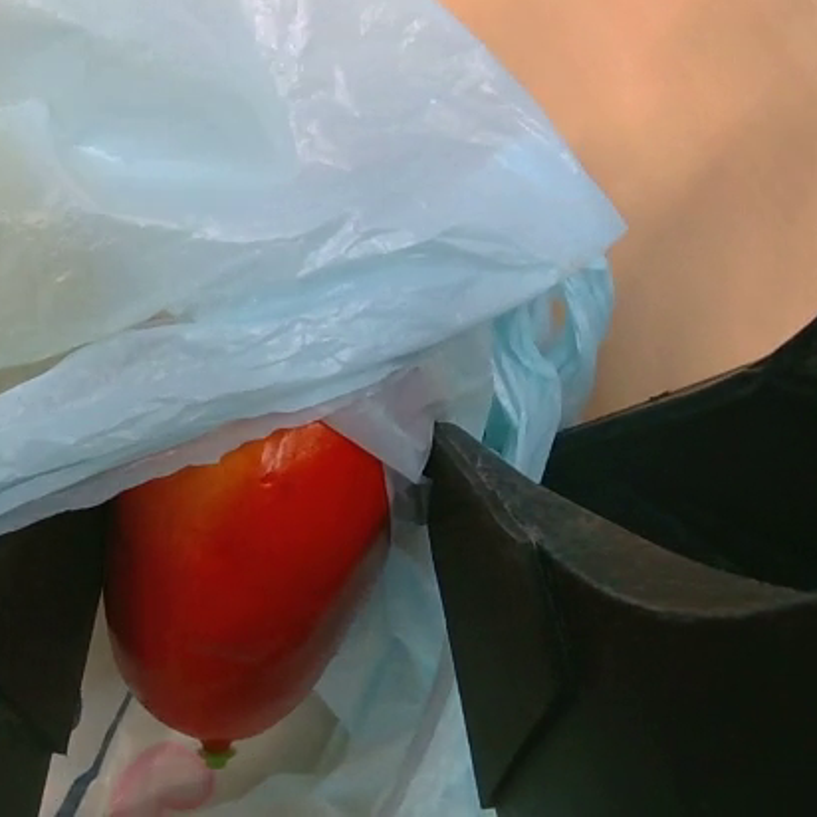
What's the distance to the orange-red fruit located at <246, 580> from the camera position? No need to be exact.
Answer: 5 in
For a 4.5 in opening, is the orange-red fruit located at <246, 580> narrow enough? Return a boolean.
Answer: true
